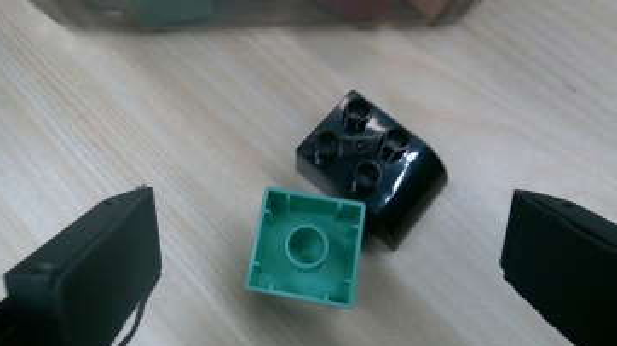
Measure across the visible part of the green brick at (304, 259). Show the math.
True size ≈ 3.2 cm
Endpoints: (298, 298), (315, 197)
Size in pixels = sqrt((315 - 298)^2 + (298 - 197)^2) = 102 px
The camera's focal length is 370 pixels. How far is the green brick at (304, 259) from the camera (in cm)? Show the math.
Depth = focal length * true size / size in pixels = 370 * 3.2 / 102 = 11.6 cm
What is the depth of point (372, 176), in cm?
12.1
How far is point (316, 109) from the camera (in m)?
0.152
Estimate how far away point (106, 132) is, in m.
0.148
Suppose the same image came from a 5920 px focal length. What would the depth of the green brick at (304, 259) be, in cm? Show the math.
Depth = focal length * true size / size in pixels = 5920 * 3.2 / 102 = 185.7 cm
